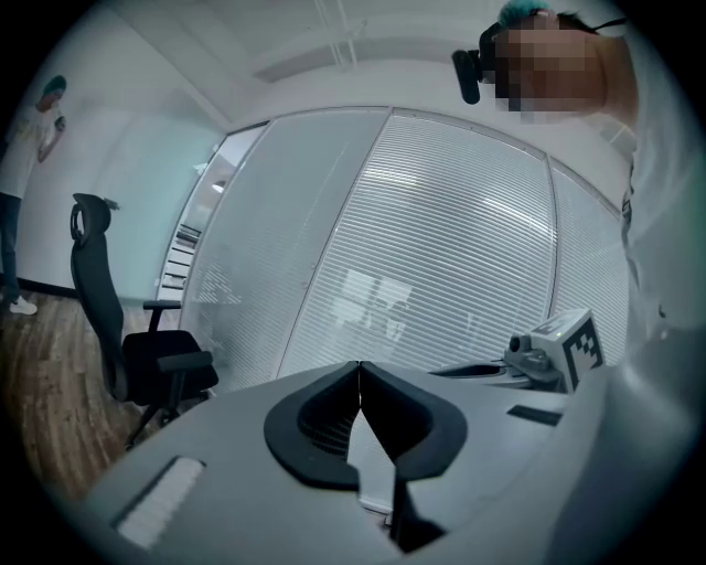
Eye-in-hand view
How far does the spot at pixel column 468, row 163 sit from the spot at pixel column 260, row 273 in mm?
The direct distance between the spot at pixel column 260, row 273 and the spot at pixel column 468, row 163 works out to 1290mm.
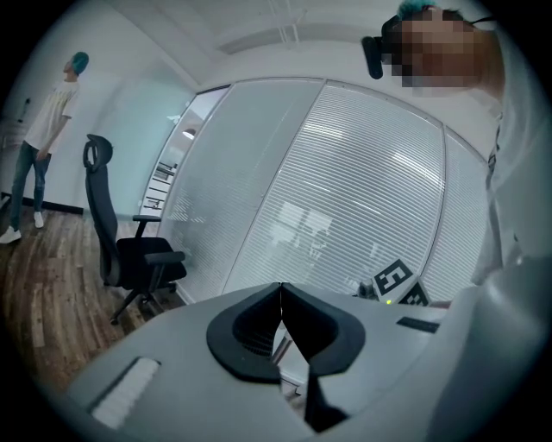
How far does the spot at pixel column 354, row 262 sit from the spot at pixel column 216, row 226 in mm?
The direct distance between the spot at pixel column 216, row 226 and the spot at pixel column 354, row 262 works out to 965mm.
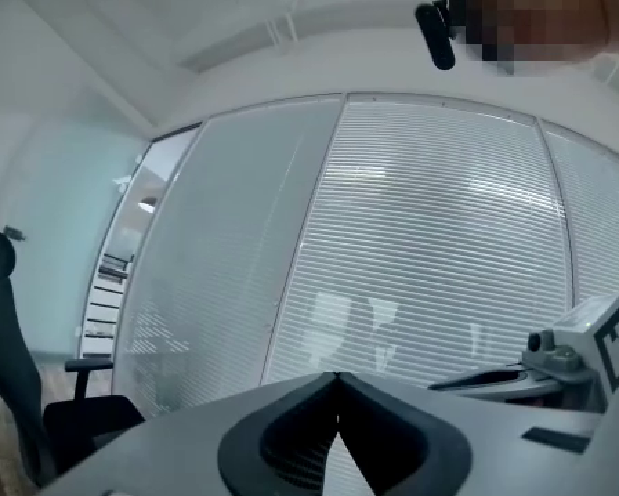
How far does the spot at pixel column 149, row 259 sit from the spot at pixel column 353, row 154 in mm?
The direct distance between the spot at pixel column 353, row 154 and the spot at pixel column 149, row 259 works out to 1324mm.
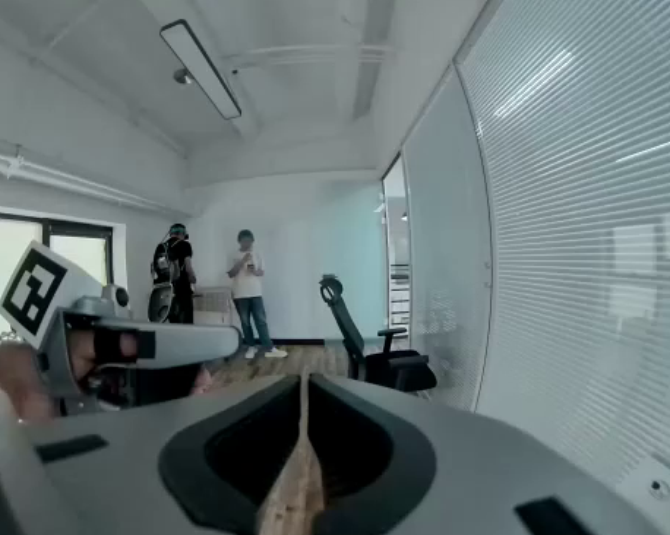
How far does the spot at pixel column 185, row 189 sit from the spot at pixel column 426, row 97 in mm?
The direct distance between the spot at pixel column 426, row 97 and the spot at pixel column 185, row 189 works out to 3546mm.
